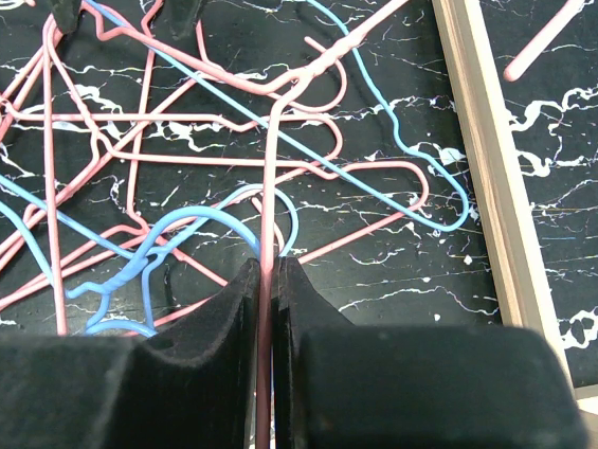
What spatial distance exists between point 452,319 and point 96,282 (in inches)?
9.51

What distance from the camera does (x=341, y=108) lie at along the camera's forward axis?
0.314m

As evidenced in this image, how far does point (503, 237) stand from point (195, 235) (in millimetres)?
213

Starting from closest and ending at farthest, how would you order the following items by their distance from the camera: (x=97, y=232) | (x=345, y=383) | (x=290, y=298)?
(x=345, y=383) < (x=290, y=298) < (x=97, y=232)

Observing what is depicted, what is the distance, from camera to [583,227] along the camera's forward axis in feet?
1.069

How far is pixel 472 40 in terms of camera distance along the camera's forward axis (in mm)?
297

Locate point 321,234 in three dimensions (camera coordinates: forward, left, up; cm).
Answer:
(29.2, -1.5, -0.7)

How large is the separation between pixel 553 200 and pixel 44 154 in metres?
0.374

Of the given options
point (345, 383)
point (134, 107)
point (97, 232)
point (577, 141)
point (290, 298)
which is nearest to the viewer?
point (345, 383)

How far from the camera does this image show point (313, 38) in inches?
12.68

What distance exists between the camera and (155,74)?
29.7 centimetres

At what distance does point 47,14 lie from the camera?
11.55 inches

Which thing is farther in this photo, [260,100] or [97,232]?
[260,100]

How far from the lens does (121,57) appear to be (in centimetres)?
29.5

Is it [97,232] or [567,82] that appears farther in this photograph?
[567,82]

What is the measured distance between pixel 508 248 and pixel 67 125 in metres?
0.314

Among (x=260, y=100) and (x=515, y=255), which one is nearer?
(x=515, y=255)

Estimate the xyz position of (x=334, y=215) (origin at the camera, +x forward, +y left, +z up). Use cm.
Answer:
(29.7, -2.5, 0.6)

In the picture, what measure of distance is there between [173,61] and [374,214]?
18.2 cm

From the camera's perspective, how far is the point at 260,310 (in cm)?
12.6

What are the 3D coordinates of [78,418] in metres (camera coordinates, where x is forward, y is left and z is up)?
(0.029, 0.016, -0.014)

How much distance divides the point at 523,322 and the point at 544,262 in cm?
6.4

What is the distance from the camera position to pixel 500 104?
284 mm
